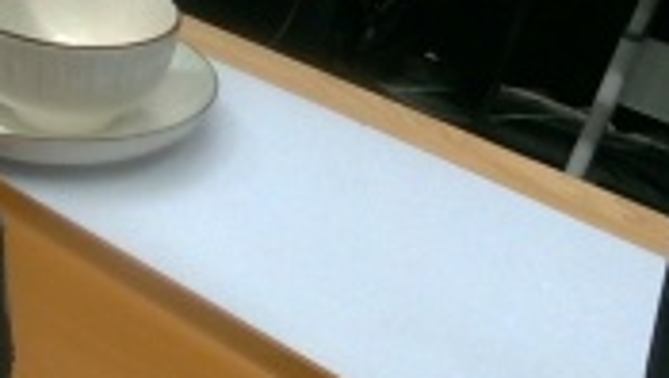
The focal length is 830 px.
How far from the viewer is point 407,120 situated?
60.6cm

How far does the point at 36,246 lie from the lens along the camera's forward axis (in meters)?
0.357

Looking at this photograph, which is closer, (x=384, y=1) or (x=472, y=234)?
(x=472, y=234)

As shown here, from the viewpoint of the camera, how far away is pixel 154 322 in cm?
33.1

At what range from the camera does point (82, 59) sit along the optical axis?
38.4cm

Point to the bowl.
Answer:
(66, 36)

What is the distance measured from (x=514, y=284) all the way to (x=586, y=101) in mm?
1623

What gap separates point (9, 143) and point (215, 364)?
6.34 inches

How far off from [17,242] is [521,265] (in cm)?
25.1

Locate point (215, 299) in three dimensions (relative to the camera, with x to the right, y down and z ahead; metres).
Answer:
(-0.052, 0.048, 0.356)

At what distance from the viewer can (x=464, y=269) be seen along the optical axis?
0.424 m

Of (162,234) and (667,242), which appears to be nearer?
(162,234)

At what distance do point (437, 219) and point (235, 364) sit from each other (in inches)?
6.94

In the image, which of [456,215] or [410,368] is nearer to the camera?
[410,368]

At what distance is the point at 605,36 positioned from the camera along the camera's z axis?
187.6cm

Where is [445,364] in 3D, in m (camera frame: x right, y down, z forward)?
(0.046, 0.075, 0.356)

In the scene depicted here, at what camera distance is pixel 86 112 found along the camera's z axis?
0.408 meters

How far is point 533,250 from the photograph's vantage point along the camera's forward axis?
1.492 feet
